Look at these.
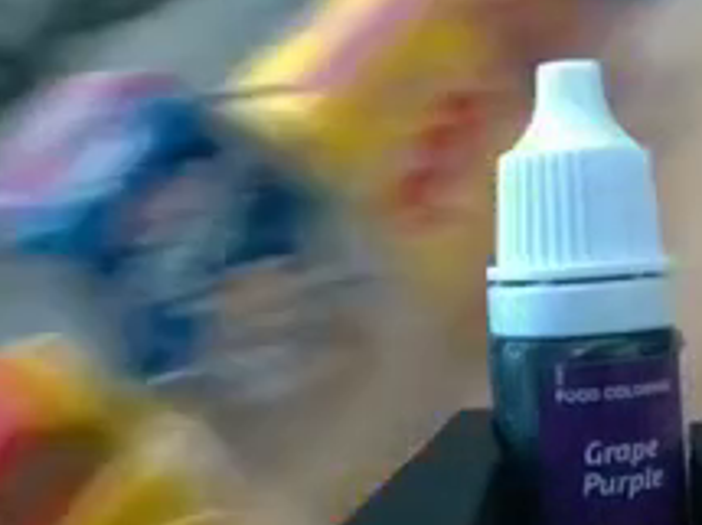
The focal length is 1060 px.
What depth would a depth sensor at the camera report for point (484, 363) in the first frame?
about 15.4 in

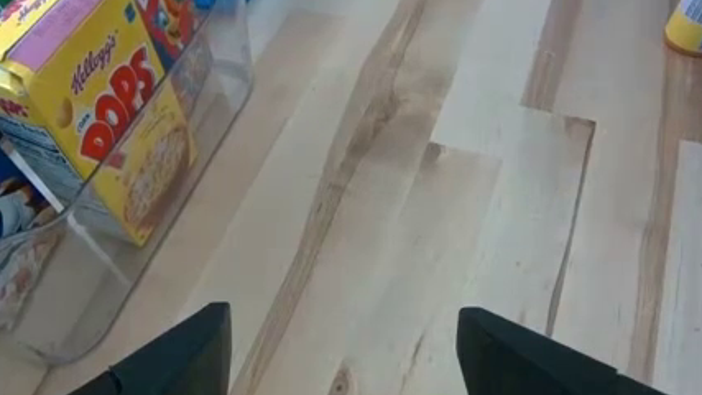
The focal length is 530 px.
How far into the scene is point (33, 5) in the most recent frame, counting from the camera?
about 8.2 in

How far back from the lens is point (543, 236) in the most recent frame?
about 11.3 in

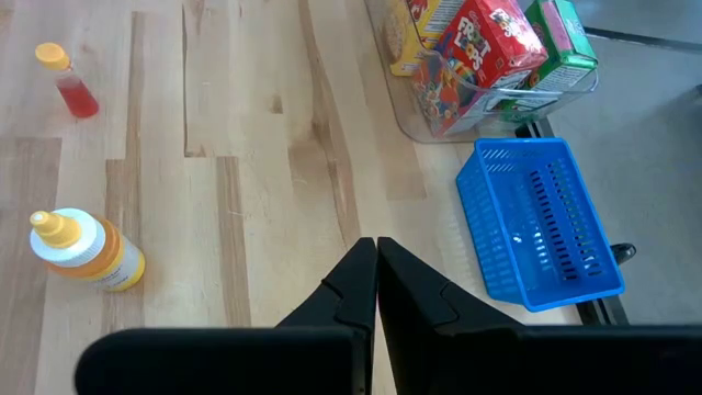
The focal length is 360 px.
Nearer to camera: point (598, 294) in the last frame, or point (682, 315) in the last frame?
point (598, 294) in the last frame

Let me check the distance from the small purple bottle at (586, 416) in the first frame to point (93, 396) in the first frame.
about 12.5 in

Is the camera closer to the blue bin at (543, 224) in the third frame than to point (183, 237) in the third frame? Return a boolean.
false

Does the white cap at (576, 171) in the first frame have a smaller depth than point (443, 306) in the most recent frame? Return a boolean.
false

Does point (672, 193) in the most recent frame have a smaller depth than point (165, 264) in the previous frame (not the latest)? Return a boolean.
false

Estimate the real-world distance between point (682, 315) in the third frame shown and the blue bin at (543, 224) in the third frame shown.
about 70.9 in

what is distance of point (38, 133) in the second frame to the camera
about 8.3 in

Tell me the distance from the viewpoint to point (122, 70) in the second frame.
about 9.4 in

